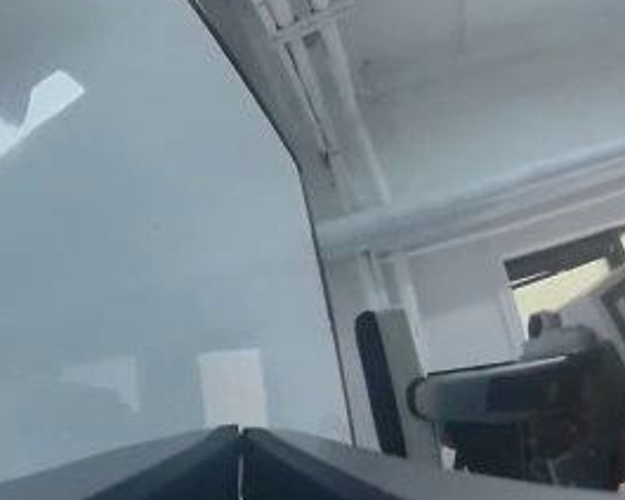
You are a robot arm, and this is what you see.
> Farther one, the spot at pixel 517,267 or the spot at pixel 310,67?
spot at pixel 517,267
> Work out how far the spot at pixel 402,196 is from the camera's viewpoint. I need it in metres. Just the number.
2.35
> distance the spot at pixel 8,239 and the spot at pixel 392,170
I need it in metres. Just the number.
2.49
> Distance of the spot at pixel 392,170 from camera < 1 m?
nope
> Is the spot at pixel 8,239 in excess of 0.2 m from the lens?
nope
